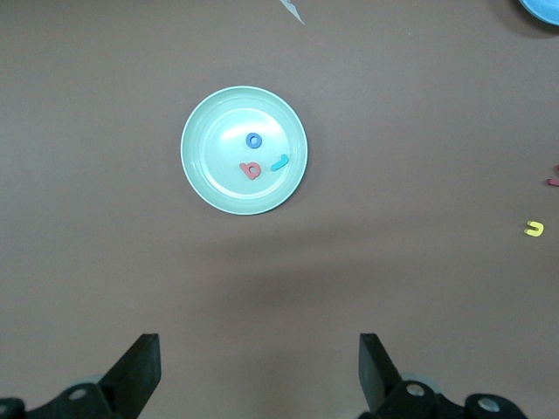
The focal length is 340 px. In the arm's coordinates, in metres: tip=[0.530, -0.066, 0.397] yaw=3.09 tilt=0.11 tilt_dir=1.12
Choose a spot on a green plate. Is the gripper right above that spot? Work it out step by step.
Green plate: pixel (241, 126)
Spot straight below the gripper: (286, 204)
Offset right in the picture ~ -0.069 m
Offset up in the picture ~ 0.128 m
Picture right, in the arm's axes = (cos(yaw), sin(yaw)) = (cos(3.09), sin(3.09)) = (-0.999, 0.052)
Picture up, in the arm's axes = (-sin(yaw), cos(yaw)) = (-0.052, -0.999)
Move = offset right * picture right + offset up * picture up = -0.069 * (-0.999, 0.052) + 0.128 * (-0.052, -0.999) = (0.062, -0.131) m
New position = tip + move = (0.530, -0.066) + (0.062, -0.131) = (0.592, -0.197) m
Length of the move = sqrt(0.062**2 + (-0.131)**2) = 0.145 m
Lined up (within 0.02 m)? 0.145 >= 0.02, so no
